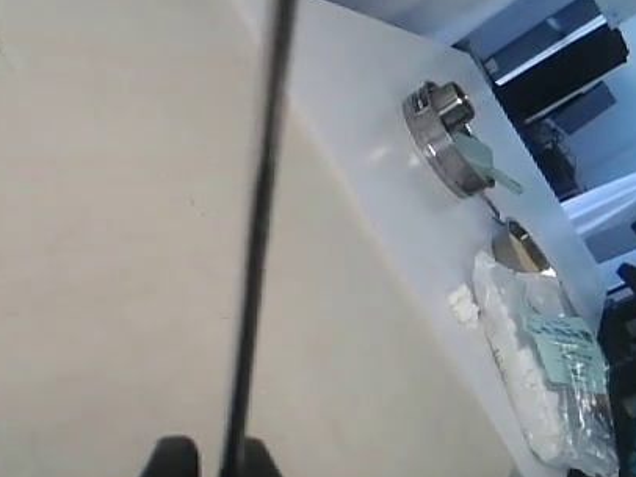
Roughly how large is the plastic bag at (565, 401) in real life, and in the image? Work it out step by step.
Actual size ≈ 27.5 cm
Edges: (516, 272), (595, 476)
Size in the image = sqrt((595 - 516)^2 + (476 - 272)^2) = 219 px
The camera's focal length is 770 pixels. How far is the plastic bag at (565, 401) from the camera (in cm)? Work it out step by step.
Distance from the camera = focal length * actual size / size in the image = 770 * 27.5 / 219 = 96.7 cm
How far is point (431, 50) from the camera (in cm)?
181.4
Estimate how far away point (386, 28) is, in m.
1.515
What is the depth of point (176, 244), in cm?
56.4
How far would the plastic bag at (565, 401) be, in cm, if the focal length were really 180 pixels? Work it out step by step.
Distance from the camera = focal length * actual size / size in the image = 180 * 27.5 / 219 = 22.6 cm
